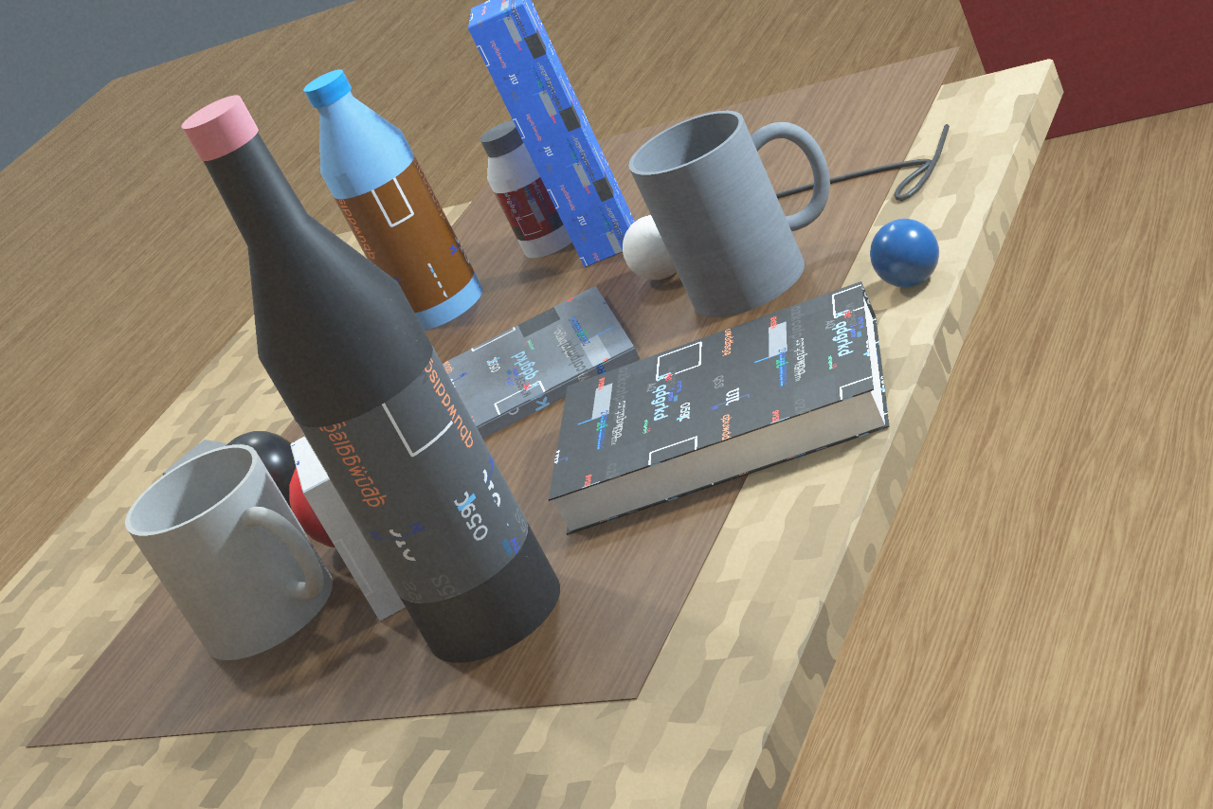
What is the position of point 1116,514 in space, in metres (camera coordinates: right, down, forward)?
(0.631, 0.137, 2.375)

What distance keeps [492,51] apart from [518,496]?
0.336 m

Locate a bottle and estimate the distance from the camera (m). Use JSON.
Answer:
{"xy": [379, 410], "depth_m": 0.907}

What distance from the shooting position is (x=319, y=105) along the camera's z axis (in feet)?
4.308

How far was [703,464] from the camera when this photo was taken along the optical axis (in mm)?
1016

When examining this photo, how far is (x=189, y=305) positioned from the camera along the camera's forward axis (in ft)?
15.095

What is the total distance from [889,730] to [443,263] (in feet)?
3.523

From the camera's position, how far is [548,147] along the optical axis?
1.306 meters

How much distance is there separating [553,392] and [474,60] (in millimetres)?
4305

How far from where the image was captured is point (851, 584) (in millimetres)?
922

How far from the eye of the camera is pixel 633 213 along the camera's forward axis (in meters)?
1.396

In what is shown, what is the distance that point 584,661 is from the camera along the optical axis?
0.931 m

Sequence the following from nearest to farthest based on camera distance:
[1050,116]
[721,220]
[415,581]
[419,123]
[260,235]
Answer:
1. [260,235]
2. [415,581]
3. [721,220]
4. [1050,116]
5. [419,123]

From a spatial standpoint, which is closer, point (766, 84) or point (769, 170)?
point (769, 170)

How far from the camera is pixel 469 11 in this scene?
585.0cm

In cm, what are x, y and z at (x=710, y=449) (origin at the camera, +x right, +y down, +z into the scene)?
(5.5, 2.4, 101.1)

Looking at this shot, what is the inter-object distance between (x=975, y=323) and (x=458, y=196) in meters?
1.802

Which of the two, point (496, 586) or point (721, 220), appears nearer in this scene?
point (496, 586)
